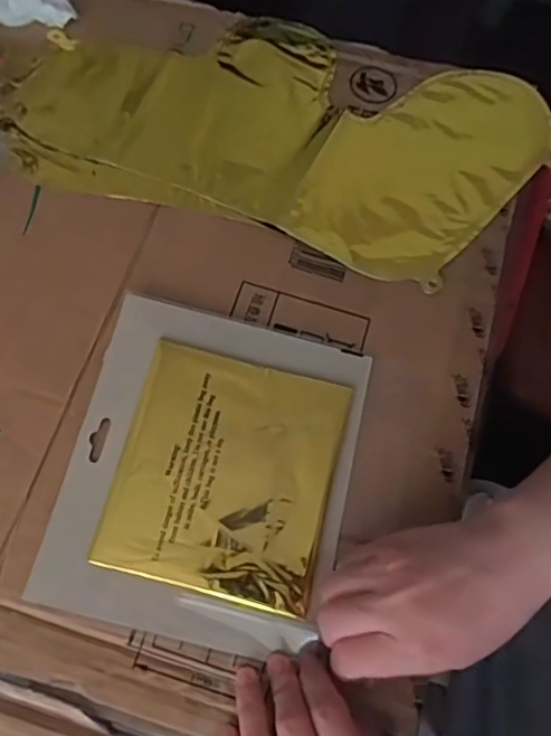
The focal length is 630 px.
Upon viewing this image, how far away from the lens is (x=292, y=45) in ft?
1.74

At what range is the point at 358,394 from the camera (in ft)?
1.32

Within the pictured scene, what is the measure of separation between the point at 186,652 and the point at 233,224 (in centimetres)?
28.1

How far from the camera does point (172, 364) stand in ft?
1.29

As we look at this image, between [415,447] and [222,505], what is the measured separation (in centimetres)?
12.7

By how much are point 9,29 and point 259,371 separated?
1.180 ft

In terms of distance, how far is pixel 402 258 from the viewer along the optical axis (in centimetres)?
45.2

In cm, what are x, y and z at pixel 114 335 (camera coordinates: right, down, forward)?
(-10.3, -2.1, 40.2)

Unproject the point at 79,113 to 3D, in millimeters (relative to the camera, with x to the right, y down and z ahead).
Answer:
(-148, -192, 482)

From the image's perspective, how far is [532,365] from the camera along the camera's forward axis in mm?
818

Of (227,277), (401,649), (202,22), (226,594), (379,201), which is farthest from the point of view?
(202,22)

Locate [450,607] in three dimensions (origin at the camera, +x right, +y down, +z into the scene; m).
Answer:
(0.085, 0.117, 0.306)

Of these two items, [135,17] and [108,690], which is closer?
[108,690]

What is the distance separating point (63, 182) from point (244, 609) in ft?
1.06

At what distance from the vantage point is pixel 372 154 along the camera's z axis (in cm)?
49.3

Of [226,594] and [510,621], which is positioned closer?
[510,621]

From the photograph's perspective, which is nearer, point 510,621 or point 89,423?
point 510,621

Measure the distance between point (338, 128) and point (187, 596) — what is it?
1.182 ft

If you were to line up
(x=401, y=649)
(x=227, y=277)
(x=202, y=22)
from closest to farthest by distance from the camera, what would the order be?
(x=401, y=649), (x=227, y=277), (x=202, y=22)

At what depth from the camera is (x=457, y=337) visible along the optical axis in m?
0.43

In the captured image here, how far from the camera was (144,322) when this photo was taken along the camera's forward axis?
405 mm

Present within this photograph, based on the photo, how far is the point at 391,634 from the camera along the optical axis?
304 mm

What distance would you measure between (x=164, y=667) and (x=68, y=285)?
9.70 inches
